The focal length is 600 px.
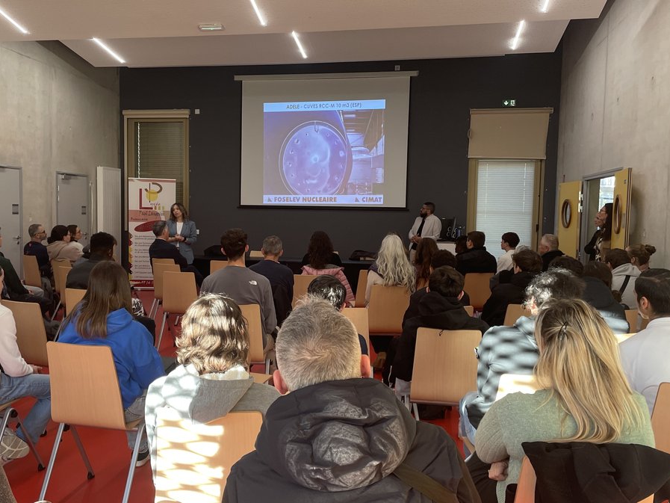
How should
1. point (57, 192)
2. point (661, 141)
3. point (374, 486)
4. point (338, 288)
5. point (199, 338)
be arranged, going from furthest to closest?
point (57, 192)
point (661, 141)
point (338, 288)
point (199, 338)
point (374, 486)

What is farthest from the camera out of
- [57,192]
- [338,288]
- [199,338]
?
[57,192]

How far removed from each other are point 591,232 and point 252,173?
5.68m

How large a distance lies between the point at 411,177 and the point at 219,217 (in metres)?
3.58

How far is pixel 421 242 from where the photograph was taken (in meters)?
5.06

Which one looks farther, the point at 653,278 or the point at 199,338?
the point at 653,278

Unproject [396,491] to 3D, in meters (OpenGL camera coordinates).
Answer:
(0.11, -0.45, -1.13)

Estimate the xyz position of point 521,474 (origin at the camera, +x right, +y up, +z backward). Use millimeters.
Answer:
(485, -583, -1619)

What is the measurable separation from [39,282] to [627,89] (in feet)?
22.7

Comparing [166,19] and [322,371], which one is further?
[166,19]

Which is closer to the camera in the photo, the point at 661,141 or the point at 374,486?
the point at 374,486

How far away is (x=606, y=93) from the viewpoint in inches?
307

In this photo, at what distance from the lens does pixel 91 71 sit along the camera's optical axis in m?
10.4

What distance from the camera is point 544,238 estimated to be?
6630 millimetres

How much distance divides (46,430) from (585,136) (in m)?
7.72

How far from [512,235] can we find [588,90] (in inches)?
122

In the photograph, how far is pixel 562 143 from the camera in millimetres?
10125

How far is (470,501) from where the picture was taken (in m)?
1.27

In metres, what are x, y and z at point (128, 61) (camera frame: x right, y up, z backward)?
(-3.26, 3.00, -9.35)

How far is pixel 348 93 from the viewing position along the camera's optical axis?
413 inches

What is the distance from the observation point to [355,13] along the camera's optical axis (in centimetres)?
655

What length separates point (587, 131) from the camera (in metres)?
8.58

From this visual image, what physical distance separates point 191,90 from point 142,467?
904cm
